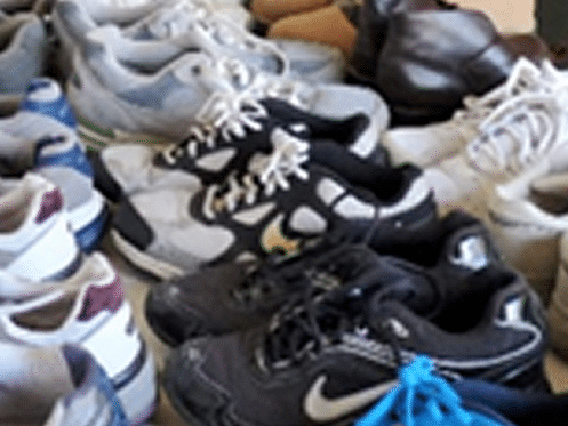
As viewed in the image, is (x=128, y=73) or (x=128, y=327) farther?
(x=128, y=73)

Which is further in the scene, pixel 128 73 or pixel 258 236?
pixel 128 73

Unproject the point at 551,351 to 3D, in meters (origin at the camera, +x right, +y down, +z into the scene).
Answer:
(0.19, 0.10, 0.99)

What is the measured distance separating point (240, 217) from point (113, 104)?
0.23 meters

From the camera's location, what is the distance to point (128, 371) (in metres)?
0.86

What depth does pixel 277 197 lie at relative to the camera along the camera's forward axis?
1006 millimetres

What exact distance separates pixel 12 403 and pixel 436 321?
274mm

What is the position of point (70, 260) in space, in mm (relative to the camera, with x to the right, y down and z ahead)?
(-144, 32, 937)

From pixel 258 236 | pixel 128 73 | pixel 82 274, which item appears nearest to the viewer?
pixel 82 274

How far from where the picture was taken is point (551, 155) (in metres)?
1.08

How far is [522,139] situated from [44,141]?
373mm

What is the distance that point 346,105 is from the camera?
3.98 feet

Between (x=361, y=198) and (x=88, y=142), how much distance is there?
0.31 metres

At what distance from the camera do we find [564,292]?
0.96 meters

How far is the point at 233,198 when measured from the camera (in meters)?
1.03

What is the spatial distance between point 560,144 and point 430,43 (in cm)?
19

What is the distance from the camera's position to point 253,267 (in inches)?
37.7

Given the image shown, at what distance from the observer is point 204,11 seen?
133cm

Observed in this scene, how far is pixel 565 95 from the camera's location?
3.72 feet

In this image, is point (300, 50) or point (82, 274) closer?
point (82, 274)

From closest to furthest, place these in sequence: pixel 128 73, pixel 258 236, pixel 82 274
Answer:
pixel 82 274 < pixel 258 236 < pixel 128 73

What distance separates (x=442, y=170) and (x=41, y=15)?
442 millimetres

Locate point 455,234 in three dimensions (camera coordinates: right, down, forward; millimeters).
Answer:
(112, 14, 912)
